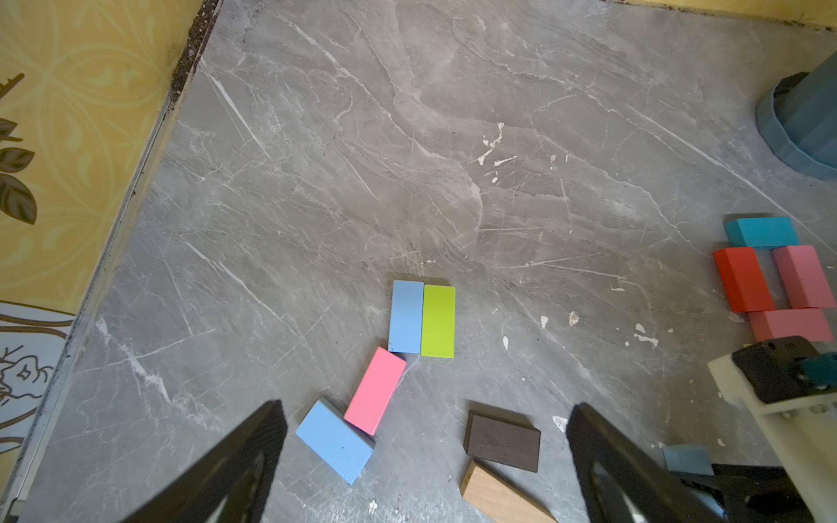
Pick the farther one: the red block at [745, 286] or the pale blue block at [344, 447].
the red block
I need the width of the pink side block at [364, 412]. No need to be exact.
28 mm
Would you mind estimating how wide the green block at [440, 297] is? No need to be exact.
29 mm
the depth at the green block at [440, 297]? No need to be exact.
273 mm
